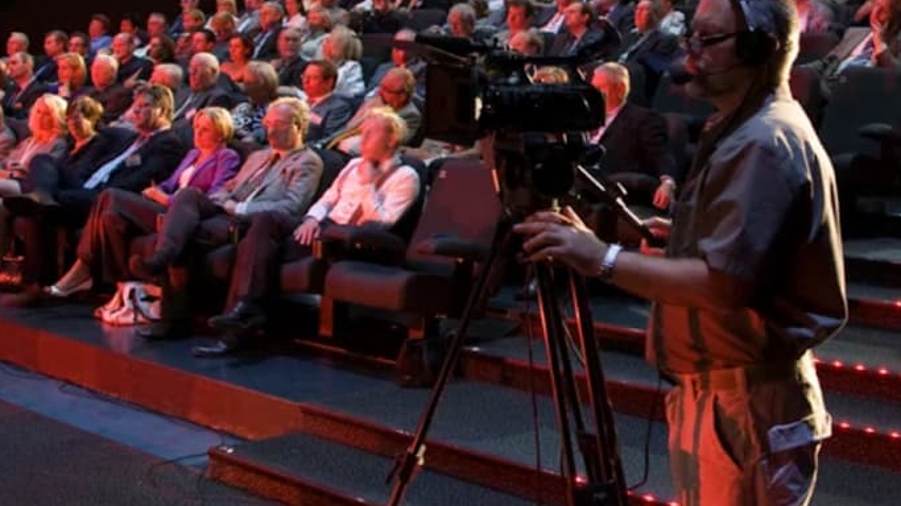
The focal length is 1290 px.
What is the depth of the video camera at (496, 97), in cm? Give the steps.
Edge pixels: (423, 85), (605, 114)
Actual size: about 27.1 cm
Apparent size = sqrt((605 - 423)^2 + (114 - 85)^2) = 184 px
Distance = focal length * actual size / apparent size = 1290 * 27.1 / 184 = 190.0 cm
